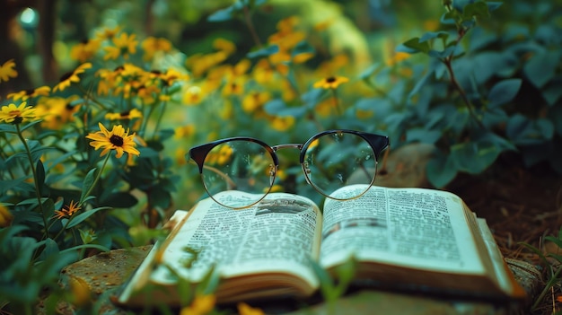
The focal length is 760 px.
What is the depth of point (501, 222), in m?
0.683
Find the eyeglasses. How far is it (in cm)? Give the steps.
Pixel: (315, 163)
Edge pixels: (200, 170), (378, 158)
Apparent size = √((378 − 200)² + (170 − 158)²) = 178 px
Physical size ≈ 14.1 cm
Distance = focal length × physical size ÷ apparent size = 760 × 14.1 ÷ 178 = 60.2 cm
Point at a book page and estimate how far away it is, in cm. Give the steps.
Pixel: (245, 239)
Edge pixels: (164, 251), (319, 228)
Apparent size = √((319 − 164)² + (251 − 228)²) = 157 px
Physical size ≈ 10.1 cm
Distance = focal length × physical size ÷ apparent size = 760 × 10.1 ÷ 157 = 48.9 cm
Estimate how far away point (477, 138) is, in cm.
66.4
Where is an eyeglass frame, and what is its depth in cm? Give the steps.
Pixel: (272, 151)
Edge pixels: (188, 160), (387, 151)
Apparent size = √((387 − 188)² + (160 − 151)²) = 199 px
Physical size ≈ 14.9 cm
Distance = focal length × physical size ÷ apparent size = 760 × 14.9 ÷ 199 = 56.9 cm
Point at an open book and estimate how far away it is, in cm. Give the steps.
Pixel: (326, 240)
Edge pixels: (143, 261), (495, 243)
Apparent size = √((495 − 143)² + (261 − 243)²) = 352 px
Physical size ≈ 21.8 cm
Distance = focal length × physical size ÷ apparent size = 760 × 21.8 ÷ 352 = 47.1 cm
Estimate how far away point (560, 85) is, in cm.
69.9
